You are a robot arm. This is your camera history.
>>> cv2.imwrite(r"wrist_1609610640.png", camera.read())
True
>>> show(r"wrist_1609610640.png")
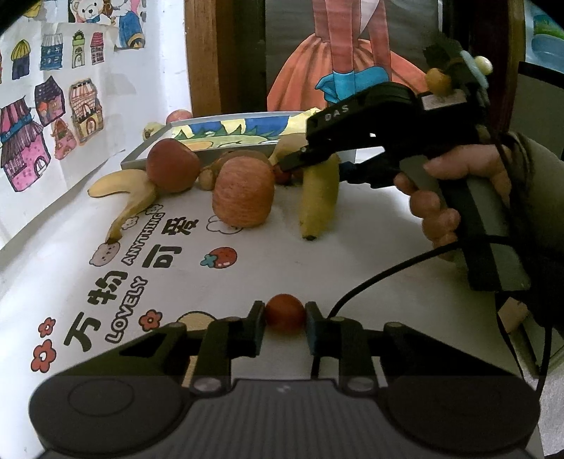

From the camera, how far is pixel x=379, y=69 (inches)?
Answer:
around 26.9 inches
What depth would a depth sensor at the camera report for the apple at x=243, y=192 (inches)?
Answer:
around 8.7 inches
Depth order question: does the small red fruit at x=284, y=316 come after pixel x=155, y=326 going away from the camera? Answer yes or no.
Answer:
no
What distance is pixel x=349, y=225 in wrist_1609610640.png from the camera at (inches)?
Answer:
around 10.0 inches
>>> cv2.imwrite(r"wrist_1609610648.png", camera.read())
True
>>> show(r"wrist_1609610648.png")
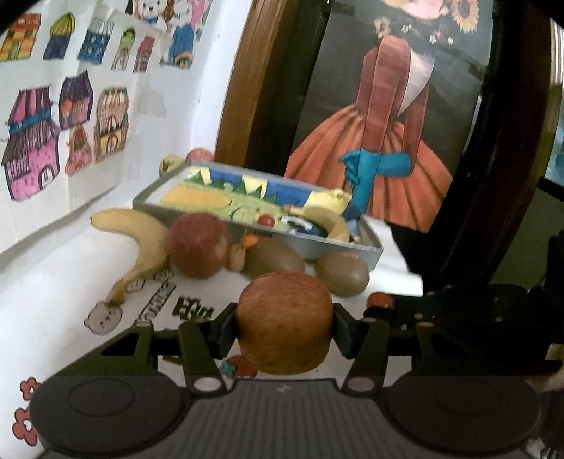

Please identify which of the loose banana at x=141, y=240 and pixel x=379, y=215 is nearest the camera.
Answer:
the loose banana at x=141, y=240
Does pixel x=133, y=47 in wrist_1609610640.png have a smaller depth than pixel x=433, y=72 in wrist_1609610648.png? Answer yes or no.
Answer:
yes
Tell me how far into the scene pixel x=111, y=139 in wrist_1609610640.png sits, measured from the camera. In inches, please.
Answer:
around 14.4 inches
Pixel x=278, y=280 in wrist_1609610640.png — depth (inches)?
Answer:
around 7.8 inches
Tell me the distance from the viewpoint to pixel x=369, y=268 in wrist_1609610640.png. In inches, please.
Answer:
around 8.2 inches
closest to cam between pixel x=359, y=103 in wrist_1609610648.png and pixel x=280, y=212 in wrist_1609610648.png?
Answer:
pixel x=280, y=212 in wrist_1609610648.png
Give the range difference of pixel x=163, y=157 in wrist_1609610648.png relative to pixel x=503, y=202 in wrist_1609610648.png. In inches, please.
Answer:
around -7.2 inches
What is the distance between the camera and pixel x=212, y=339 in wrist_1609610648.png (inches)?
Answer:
around 3.9 inches
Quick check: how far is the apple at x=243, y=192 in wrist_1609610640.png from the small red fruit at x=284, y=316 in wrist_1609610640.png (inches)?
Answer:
around 4.8 inches
